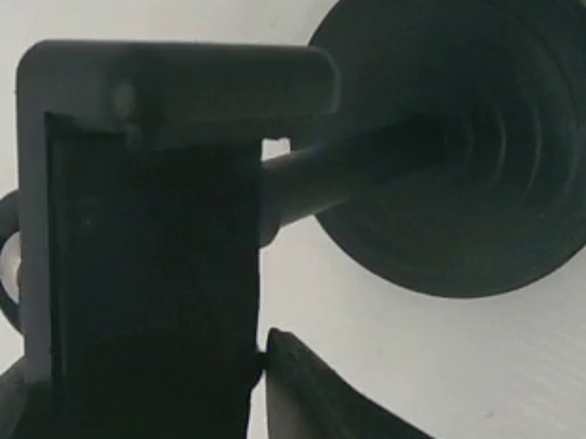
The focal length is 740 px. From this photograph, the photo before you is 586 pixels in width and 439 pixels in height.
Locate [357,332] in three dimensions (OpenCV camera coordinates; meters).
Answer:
(0.025, 0.045, 0.296)

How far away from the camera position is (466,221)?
0.814 ft

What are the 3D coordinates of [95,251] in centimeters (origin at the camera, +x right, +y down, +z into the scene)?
(-3.2, 0.5, 11.5)

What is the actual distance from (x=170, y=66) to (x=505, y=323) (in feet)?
0.625

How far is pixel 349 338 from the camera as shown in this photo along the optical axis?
30.0cm

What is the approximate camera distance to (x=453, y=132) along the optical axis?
0.242 m

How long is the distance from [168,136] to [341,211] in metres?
0.168

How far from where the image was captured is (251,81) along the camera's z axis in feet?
0.381

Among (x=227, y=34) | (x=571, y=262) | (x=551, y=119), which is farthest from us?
(x=227, y=34)

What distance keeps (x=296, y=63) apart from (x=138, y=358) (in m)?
0.056

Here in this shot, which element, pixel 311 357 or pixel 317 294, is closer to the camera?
pixel 311 357

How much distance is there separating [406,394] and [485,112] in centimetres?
11.6

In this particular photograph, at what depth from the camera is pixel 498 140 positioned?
235mm

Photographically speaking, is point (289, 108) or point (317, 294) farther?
point (317, 294)

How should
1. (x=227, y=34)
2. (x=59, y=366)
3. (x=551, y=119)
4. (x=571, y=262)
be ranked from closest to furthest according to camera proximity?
1. (x=59, y=366)
2. (x=551, y=119)
3. (x=571, y=262)
4. (x=227, y=34)

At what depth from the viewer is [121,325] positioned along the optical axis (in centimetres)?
12.0

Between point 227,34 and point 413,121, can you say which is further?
point 227,34

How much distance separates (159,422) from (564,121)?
154 millimetres

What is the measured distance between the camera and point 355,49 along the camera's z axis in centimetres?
25.4

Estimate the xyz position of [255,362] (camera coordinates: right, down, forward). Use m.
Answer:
(-0.007, 0.027, 0.139)

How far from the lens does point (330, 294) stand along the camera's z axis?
0.299 metres

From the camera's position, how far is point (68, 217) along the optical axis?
11.2 centimetres

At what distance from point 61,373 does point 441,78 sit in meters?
0.166
